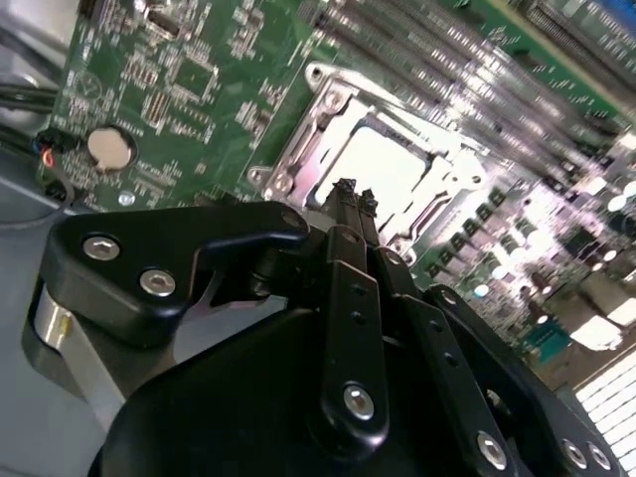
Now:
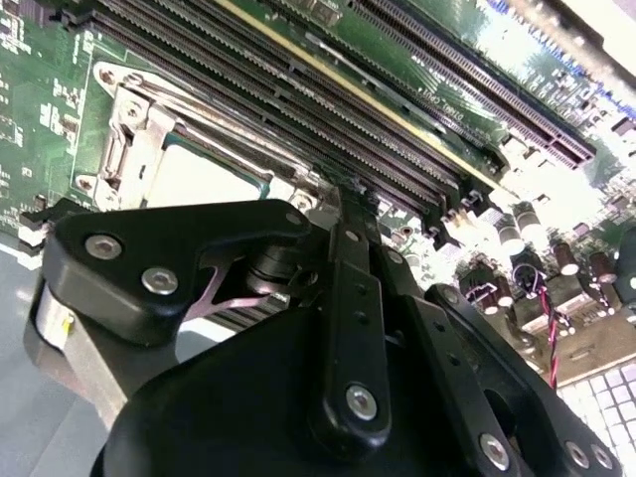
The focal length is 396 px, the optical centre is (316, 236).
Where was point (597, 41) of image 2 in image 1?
out of view
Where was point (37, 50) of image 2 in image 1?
[260, 55]
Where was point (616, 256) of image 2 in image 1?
out of view
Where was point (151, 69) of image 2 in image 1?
[353, 67]
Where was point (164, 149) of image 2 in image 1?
[352, 133]
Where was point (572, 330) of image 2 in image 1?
out of view
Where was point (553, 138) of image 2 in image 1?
out of view
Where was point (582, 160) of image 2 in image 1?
out of view
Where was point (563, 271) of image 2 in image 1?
out of view
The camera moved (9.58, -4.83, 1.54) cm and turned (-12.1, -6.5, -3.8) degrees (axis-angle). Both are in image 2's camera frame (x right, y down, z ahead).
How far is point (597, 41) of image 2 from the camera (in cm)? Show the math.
In image 1: out of view, so can't triangulate
Depth by eye ≈ 5.0 cm
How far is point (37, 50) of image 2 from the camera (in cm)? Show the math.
In image 1: (260, 55)
Lens distortion: small
With the camera's turn undone = (260, 55) rotated by (12.1, 6.5, 3.8) degrees = (318, -59)
Shift in x = 318 − 37 = 281 px
Pixels from centre = 318 − 316 = 2 px
Depth = (focal length × move right − pixels from centre × move ahead) / shift = (396 × 9.58 − 2 × 1.54) / 281 = (3793.68 − 3.08) / 281 = 3790.6 / 281 = 13.5 cm
